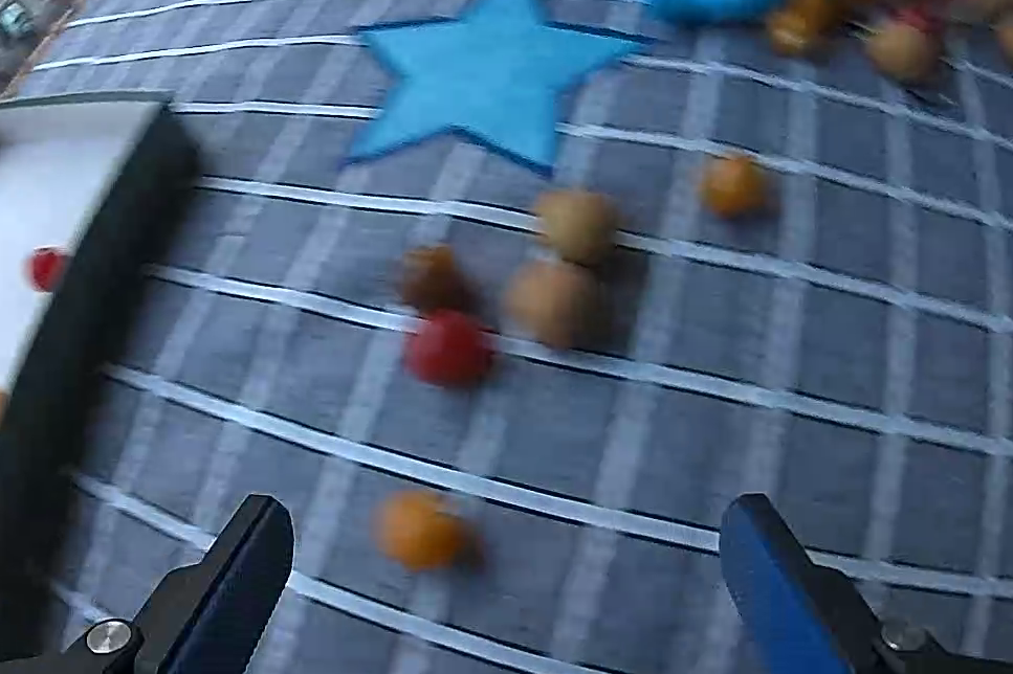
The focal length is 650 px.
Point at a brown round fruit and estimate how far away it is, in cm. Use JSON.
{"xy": [551, 297], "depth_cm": 17.6}
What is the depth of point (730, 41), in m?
0.233
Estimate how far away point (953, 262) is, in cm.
17.9
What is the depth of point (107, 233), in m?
0.214
